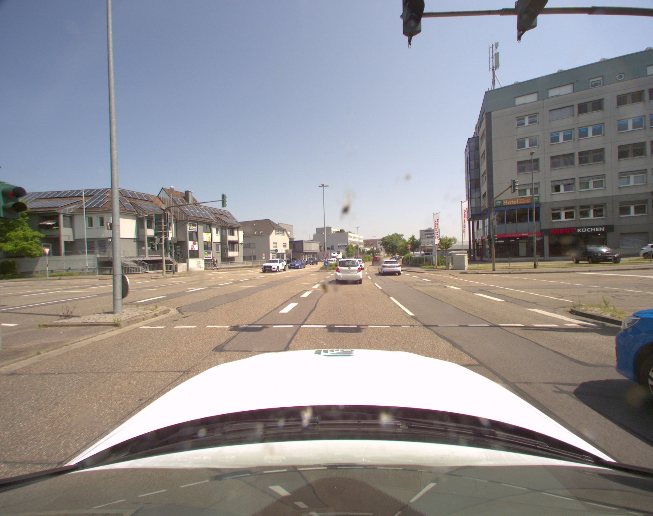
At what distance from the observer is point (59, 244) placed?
31.0 metres

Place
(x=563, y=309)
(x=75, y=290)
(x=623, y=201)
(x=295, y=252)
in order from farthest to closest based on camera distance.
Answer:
(x=295, y=252) > (x=623, y=201) > (x=75, y=290) > (x=563, y=309)

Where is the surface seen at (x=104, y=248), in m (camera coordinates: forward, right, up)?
(30.42, -28.25, 1.01)

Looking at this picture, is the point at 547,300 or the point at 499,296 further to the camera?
the point at 499,296

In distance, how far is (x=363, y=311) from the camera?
7164 millimetres

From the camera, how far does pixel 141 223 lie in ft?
112

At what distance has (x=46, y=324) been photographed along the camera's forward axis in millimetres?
5681

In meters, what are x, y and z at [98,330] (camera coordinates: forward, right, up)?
(5.32, -5.07, -1.60)

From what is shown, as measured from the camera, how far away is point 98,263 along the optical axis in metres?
29.0

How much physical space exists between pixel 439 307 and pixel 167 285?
1563cm

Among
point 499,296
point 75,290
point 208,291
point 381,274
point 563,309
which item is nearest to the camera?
point 563,309

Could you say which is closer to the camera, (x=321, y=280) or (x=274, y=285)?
(x=274, y=285)

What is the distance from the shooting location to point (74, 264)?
95.8 ft

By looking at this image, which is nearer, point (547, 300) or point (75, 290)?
point (547, 300)

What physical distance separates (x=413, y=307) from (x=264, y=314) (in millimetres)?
4485

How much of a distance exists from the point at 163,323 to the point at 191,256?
39814 millimetres

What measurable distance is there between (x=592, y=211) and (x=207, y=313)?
41.9 m

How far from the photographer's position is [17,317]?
22.6ft

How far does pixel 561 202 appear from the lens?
3023cm

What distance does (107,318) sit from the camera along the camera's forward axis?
6059 mm

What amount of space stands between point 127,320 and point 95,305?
4.19m

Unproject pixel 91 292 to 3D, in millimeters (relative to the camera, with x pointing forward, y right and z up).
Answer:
(12153, -11897, -1781)

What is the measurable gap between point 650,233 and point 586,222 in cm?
559
